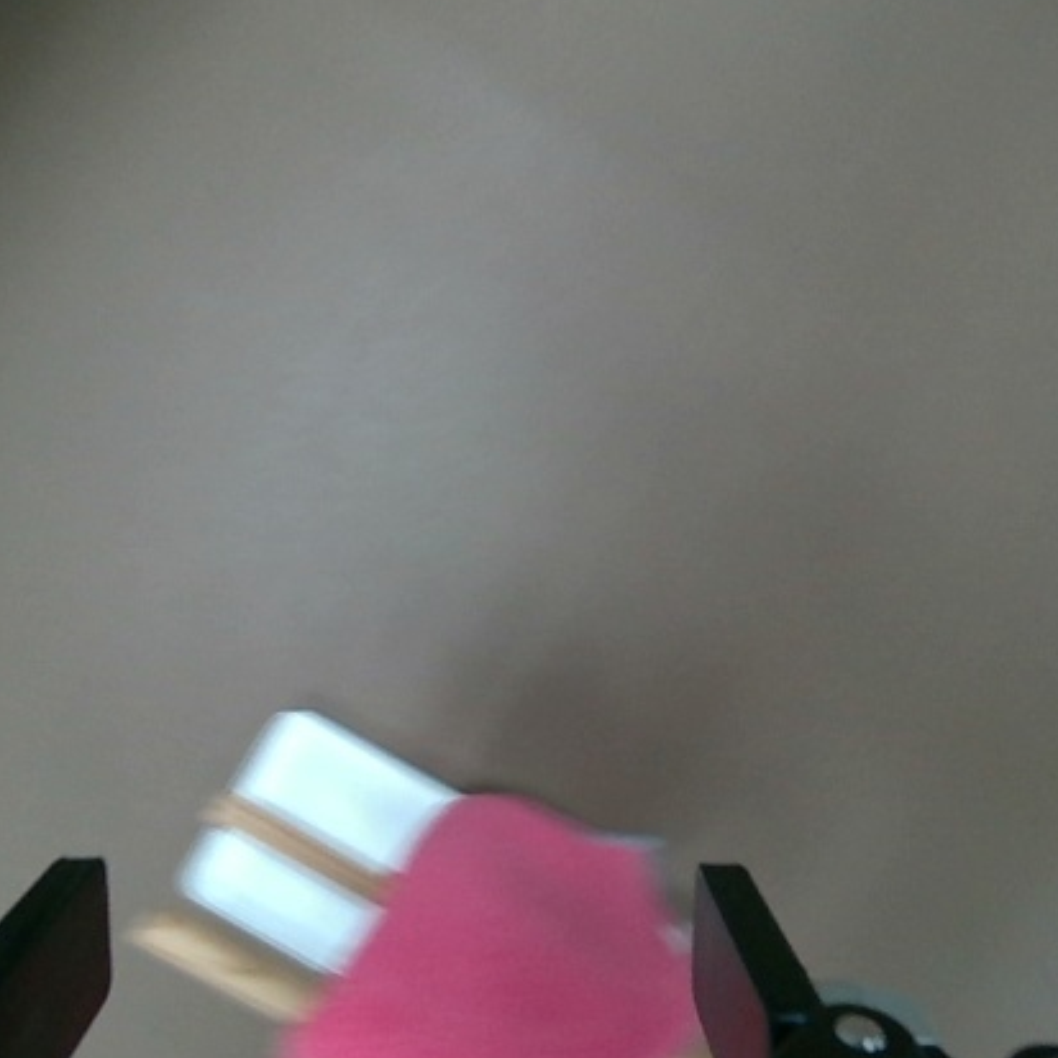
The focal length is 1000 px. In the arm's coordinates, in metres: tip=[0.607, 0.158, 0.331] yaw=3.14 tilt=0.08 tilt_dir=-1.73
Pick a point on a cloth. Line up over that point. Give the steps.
Cloth: at (521, 972)
Going straight down, the gripper lands at: (442, 623)
Error right in the picture ≈ 0.029 m
Error up in the picture ≈ -0.122 m
Picture right, in the arm's axes = (cos(yaw), sin(yaw)) = (cos(3.14), sin(3.14)) = (-1.000, 0.002)
Picture up, in the arm's axes = (-sin(yaw), cos(yaw)) = (-0.002, -1.000)
Move = error right * picture right + error up * picture up = 0.029 * (-1.000, 0.002) + (-0.122) * (-0.002, -1.000) = (-0.029, 0.122) m
Goal = tip + move = (0.607, 0.158) + (-0.029, 0.122) = (0.578, 0.280) m
Length of the move = sqrt((-0.029)^2 + 0.122^2) = 0.125 m
Lined up before moving (within 0.02 m)? 0.125 >= 0.02, so no
